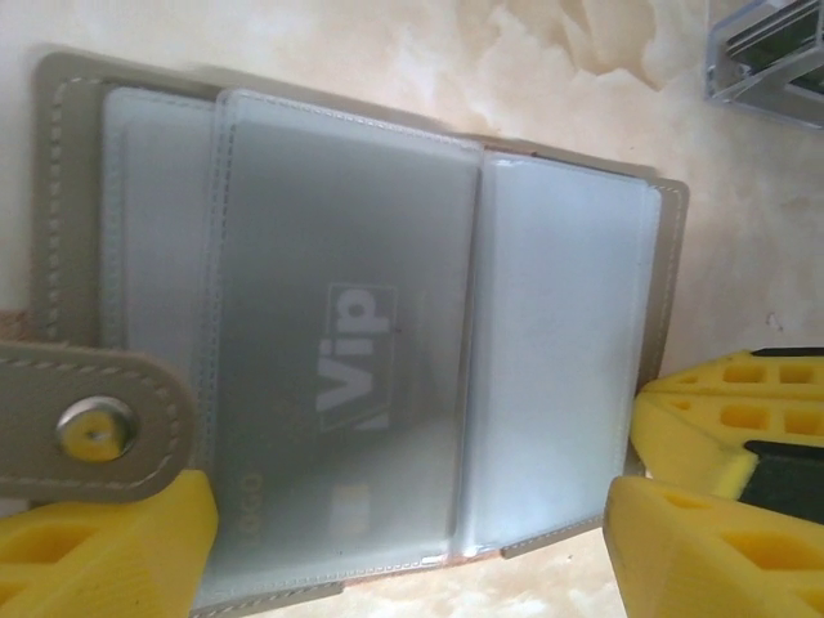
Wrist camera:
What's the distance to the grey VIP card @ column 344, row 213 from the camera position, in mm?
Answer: ~99 mm.
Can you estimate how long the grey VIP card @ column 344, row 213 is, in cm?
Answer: ~9.4 cm.
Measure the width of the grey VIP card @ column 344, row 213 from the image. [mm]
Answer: ~53 mm.
